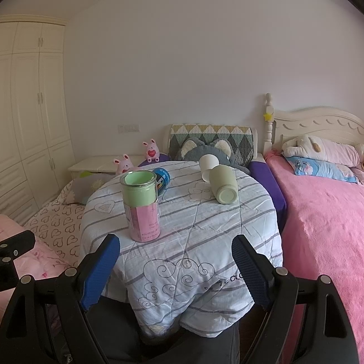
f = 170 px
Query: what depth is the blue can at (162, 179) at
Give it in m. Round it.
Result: 0.49 metres
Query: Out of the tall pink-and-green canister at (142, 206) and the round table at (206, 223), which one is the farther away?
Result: the round table
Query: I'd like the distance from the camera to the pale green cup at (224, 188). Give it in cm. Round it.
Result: 42 centimetres
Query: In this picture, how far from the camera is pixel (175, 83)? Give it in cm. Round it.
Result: 134 centimetres
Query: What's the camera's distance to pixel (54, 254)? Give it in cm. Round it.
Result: 58 centimetres
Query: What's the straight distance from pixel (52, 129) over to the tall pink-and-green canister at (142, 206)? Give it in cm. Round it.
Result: 207 centimetres
